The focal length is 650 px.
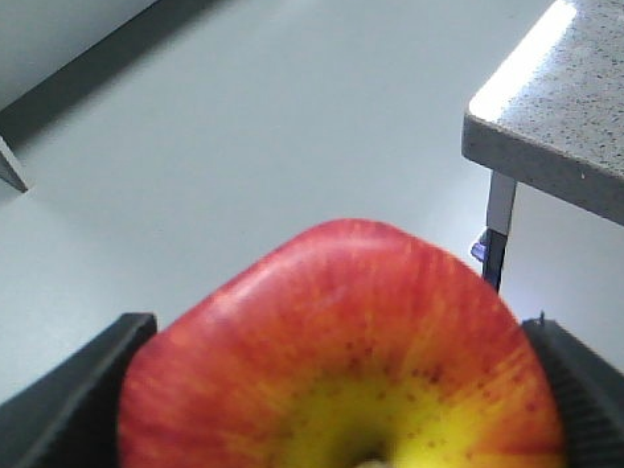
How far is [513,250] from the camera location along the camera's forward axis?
0.483 meters

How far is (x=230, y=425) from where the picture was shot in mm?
90

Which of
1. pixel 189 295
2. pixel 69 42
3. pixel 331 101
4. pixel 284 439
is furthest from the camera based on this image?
pixel 69 42

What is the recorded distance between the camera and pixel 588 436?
0.277ft

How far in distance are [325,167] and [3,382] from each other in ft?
2.611

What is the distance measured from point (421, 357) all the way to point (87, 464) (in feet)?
0.152

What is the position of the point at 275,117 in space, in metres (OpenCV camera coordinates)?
(-0.092, -0.299, 1.656)

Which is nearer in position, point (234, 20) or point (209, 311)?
point (209, 311)

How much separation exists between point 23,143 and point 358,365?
1.808m

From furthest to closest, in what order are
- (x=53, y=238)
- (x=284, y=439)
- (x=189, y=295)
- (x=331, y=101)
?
(x=331, y=101)
(x=53, y=238)
(x=189, y=295)
(x=284, y=439)

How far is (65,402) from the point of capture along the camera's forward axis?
0.285 feet

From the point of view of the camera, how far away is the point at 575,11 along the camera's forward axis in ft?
1.504

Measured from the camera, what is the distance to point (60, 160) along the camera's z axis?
5.462 ft

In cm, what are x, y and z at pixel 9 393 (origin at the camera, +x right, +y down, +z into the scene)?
(-57.3, 30.2, 130.5)

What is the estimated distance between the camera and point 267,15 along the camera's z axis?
1.925 metres

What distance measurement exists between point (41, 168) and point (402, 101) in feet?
2.994

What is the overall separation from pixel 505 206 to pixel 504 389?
0.380m

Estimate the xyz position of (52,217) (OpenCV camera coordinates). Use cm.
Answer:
(-59.9, -4.0, 155.3)

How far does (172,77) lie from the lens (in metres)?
1.808

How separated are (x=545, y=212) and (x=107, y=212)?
1277 millimetres

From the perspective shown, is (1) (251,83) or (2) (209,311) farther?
(1) (251,83)

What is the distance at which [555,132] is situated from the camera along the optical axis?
39.0 cm

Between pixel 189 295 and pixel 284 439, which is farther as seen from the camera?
pixel 189 295
